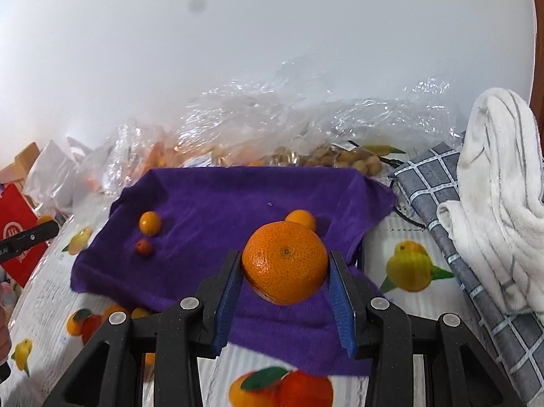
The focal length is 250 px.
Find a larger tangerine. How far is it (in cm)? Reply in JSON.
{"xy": [284, 262], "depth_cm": 10.0}
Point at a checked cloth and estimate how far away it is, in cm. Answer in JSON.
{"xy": [434, 182], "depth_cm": 25.0}
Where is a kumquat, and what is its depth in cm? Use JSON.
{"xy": [149, 222], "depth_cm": 28.5}
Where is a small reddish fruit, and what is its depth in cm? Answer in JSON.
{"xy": [144, 248], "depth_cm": 26.2}
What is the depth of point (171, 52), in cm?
36.0
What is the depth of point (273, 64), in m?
0.356
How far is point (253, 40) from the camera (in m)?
0.336
